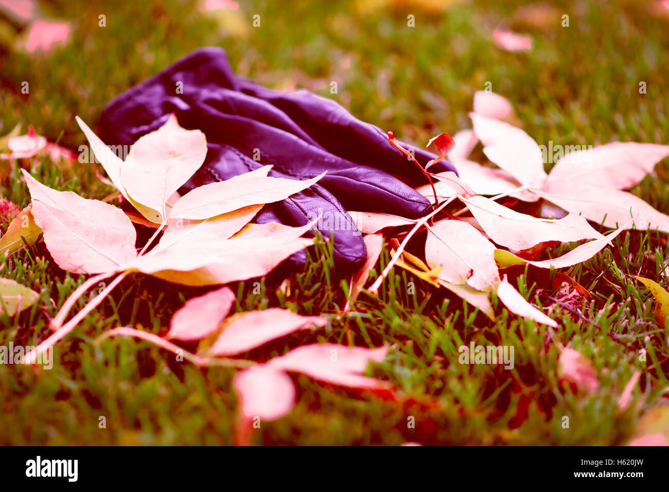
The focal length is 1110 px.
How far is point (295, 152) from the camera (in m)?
0.762
